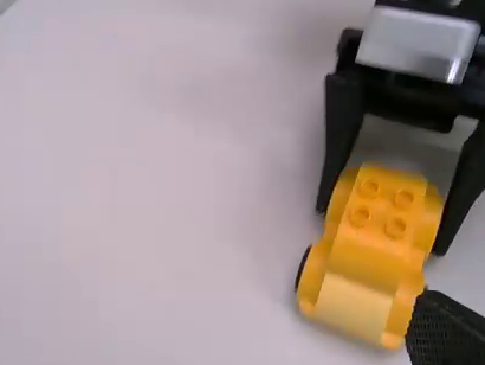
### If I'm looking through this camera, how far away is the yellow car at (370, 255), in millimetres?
About 218 mm.

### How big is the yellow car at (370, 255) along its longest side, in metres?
Roughly 0.088 m.

